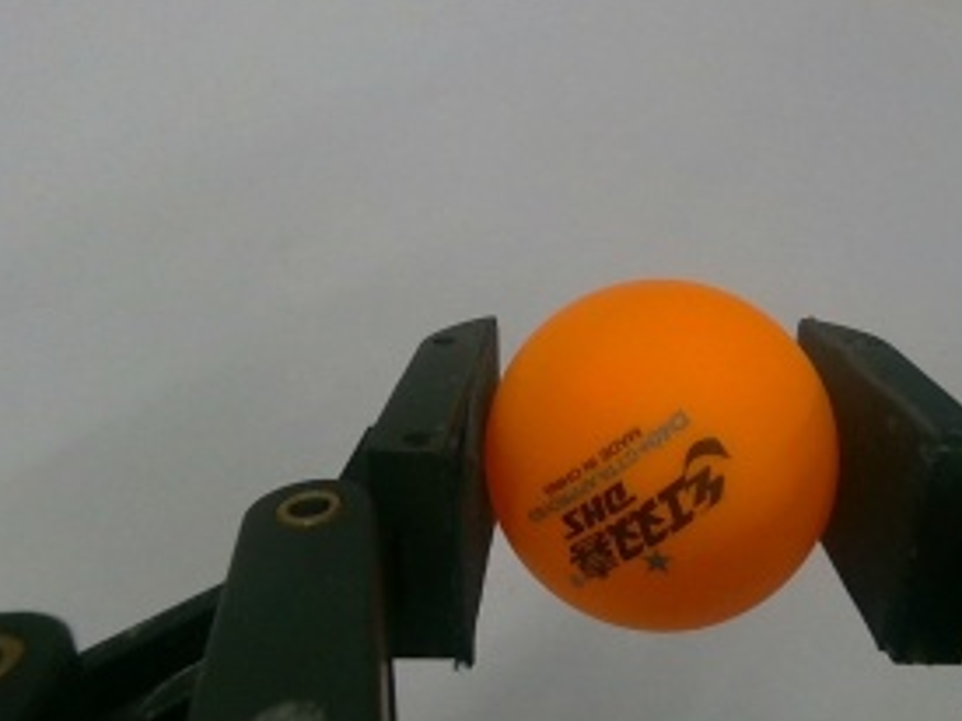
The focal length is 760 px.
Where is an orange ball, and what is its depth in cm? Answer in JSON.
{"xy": [662, 453], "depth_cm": 7.9}
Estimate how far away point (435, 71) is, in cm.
24.5
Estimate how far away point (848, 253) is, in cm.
24.8
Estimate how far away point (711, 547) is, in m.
0.079
